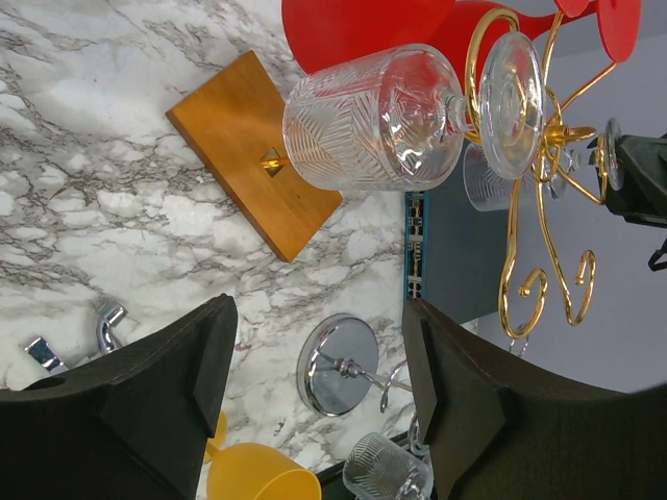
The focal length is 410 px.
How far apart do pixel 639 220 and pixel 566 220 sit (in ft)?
1.494

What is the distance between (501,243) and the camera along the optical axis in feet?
2.723

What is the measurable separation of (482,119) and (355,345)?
1.573ft

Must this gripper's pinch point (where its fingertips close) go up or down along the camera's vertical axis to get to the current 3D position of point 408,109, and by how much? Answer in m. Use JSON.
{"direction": "up", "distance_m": 0.082}

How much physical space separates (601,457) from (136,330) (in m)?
0.425

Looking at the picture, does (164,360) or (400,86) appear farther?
(400,86)

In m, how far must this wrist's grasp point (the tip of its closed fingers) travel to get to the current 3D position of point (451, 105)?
0.110

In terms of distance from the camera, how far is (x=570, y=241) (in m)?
0.786

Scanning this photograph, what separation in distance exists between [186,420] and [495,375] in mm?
73

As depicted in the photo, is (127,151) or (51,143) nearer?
(51,143)

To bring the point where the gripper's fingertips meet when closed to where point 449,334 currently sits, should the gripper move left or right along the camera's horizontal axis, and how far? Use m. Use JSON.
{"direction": "right", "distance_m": 0.035}

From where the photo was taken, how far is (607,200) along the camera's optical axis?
372 mm

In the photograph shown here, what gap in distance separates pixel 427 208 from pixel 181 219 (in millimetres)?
380

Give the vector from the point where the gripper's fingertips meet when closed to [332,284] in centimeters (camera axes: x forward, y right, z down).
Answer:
(43.0, 0.1, 2.3)

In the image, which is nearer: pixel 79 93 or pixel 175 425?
pixel 175 425

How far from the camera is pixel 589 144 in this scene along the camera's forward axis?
0.327 metres

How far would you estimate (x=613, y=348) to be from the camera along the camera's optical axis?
29.14 inches

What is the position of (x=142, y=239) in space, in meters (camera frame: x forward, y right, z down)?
(0.398, -0.191, -0.016)

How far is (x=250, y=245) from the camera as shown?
0.482 meters

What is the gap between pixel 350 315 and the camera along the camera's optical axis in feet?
1.976

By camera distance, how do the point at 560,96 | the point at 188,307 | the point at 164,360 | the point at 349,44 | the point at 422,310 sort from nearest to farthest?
1. the point at 164,360
2. the point at 422,310
3. the point at 349,44
4. the point at 188,307
5. the point at 560,96

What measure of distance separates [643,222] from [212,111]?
0.425 meters

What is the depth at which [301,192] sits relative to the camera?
0.501 meters

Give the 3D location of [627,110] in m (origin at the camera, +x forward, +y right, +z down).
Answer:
(0.723, 0.521, -0.258)

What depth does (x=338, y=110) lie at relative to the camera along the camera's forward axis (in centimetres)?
18.9

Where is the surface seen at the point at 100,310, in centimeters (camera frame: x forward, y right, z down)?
(36.8, -21.5, 5.1)

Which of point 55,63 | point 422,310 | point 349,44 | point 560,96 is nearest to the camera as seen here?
point 422,310
